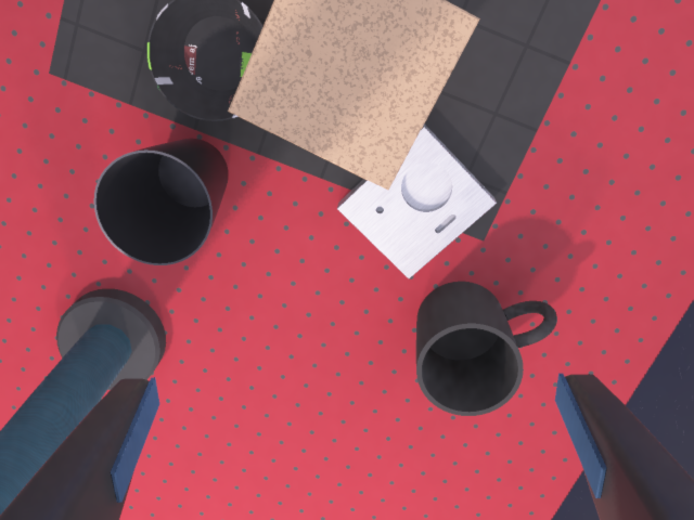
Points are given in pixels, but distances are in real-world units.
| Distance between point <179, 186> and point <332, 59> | 0.26 m |
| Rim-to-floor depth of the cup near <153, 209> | 0.09 m |
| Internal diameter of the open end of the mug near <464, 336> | 0.07 m |
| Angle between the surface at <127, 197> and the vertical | 7° |
